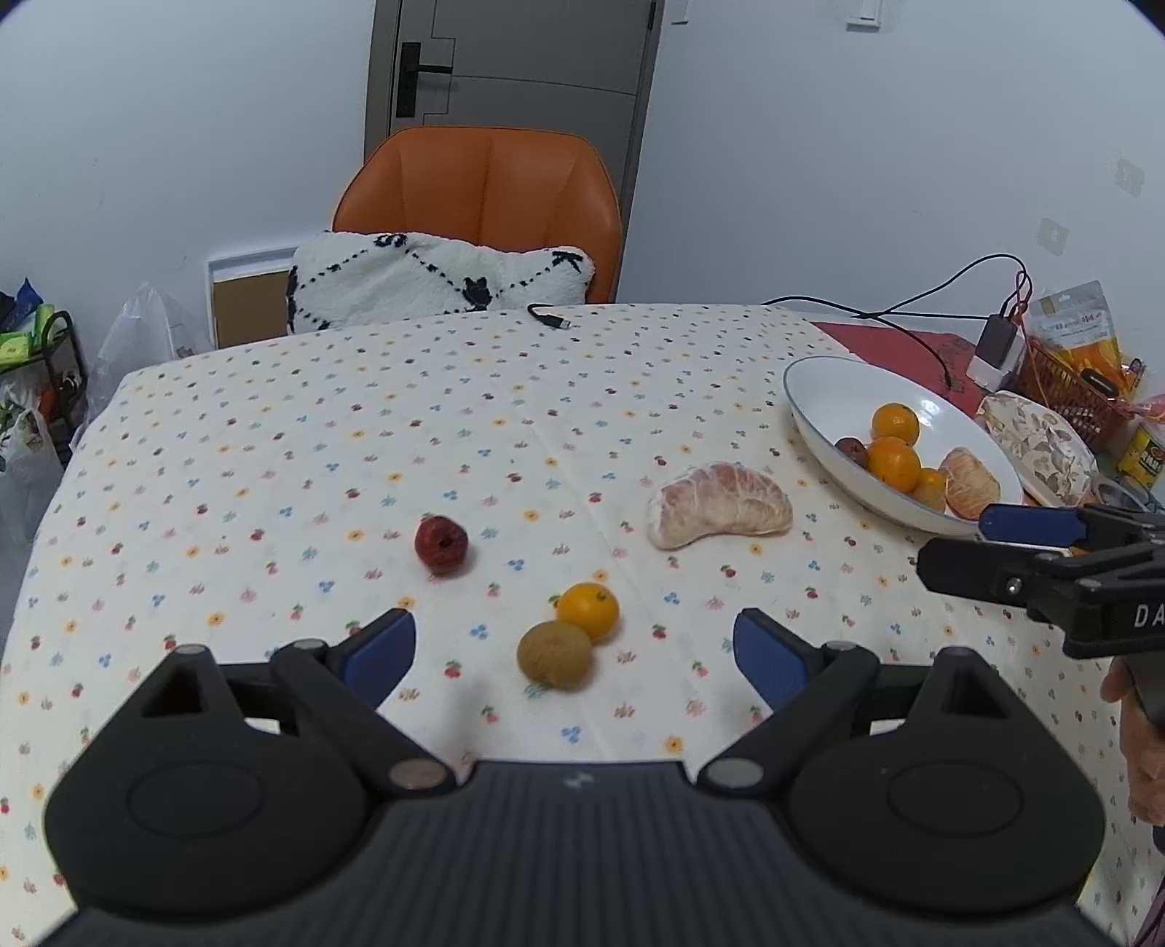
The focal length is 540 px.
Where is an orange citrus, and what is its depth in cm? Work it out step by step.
Location: (588, 606)
Endpoints: (564, 593), (615, 623)
Apparent size = √((615 − 564)² + (623 − 593)²) = 59 px
True size ≈ 2.4 cm
Distance from the camera = focal length × true size / apparent size = 540 × 2.4 / 59 = 22.0 cm
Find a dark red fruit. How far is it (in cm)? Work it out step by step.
Location: (443, 544)
Endpoints: (432, 572), (449, 519)
Apparent size = √((449 − 432)² + (572 − 519)²) = 56 px
True size ≈ 2.5 cm
Distance from the camera = focal length × true size / apparent size = 540 × 2.5 / 56 = 24.1 cm
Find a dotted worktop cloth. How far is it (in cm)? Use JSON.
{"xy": [245, 501], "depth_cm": 25.5}
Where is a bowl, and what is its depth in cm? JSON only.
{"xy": [835, 395], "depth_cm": 40.1}
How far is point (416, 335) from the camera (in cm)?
43.0
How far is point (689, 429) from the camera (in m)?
0.36
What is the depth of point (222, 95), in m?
0.94
